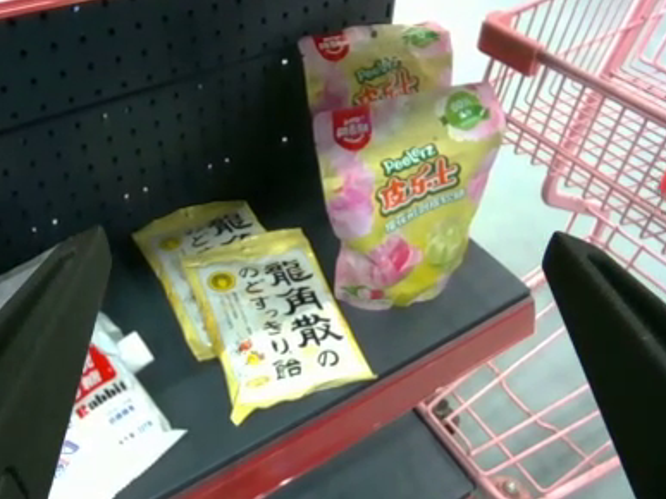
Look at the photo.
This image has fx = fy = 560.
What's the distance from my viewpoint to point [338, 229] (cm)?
Roughly 51.4 cm.
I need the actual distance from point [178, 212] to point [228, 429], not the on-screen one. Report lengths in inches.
Best guess: 10.5 in.
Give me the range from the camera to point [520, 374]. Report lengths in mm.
I'd say 1152 mm.
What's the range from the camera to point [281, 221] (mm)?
It's roughly 646 mm from the lens.
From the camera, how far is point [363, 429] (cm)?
That's 53.2 cm.
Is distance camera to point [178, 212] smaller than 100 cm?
Yes.
